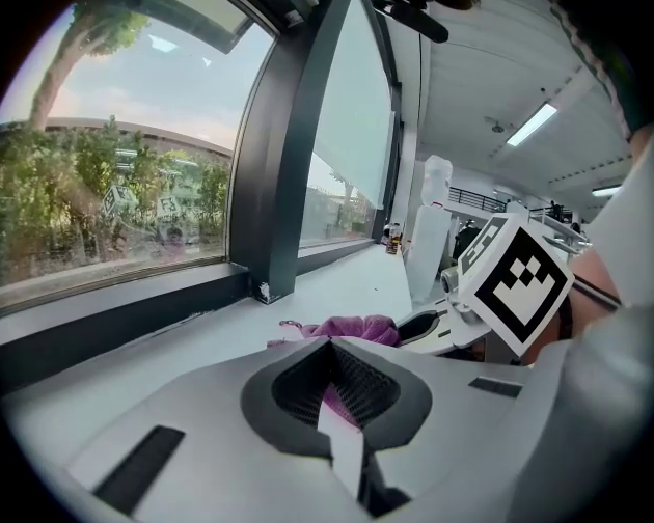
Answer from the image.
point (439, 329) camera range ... 0.12 metres
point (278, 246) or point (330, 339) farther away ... Point (278, 246)
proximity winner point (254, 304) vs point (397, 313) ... Point (254, 304)
